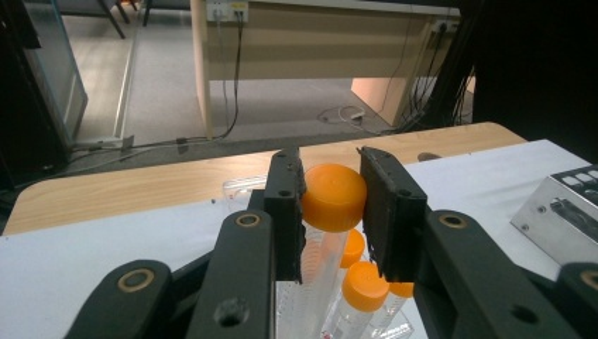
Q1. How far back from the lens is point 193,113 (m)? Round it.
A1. about 1.85 m

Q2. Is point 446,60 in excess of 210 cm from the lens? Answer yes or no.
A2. no

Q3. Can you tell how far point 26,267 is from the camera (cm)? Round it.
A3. about 25 cm

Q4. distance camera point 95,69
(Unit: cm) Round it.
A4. about 216 cm

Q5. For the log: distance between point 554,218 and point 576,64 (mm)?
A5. about 1003 mm

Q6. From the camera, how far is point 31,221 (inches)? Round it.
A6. about 12 in

